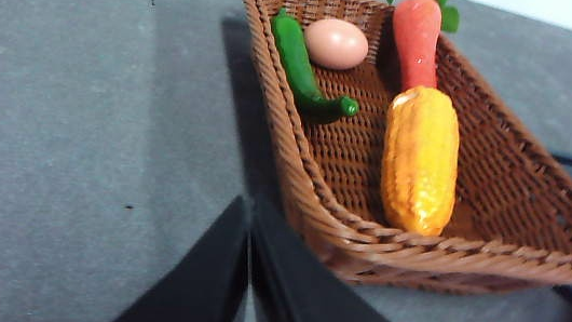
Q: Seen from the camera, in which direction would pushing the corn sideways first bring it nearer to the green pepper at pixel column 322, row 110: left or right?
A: left
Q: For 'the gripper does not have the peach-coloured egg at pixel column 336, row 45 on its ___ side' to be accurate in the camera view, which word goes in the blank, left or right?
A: left
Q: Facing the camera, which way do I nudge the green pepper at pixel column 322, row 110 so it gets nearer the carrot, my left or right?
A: left
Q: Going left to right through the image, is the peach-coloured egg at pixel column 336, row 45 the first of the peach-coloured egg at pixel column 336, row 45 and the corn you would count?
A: yes
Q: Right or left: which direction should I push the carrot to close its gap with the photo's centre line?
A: left
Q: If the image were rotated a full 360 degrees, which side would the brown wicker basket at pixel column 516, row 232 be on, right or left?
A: right
